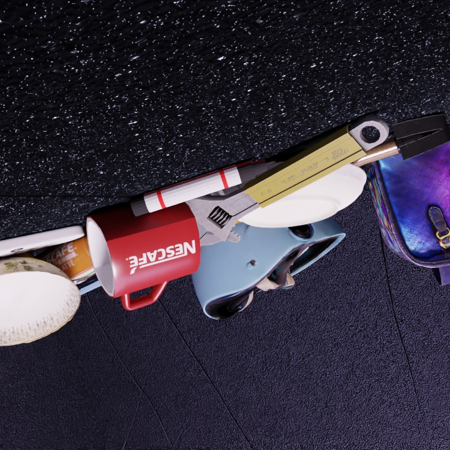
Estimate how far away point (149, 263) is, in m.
0.57
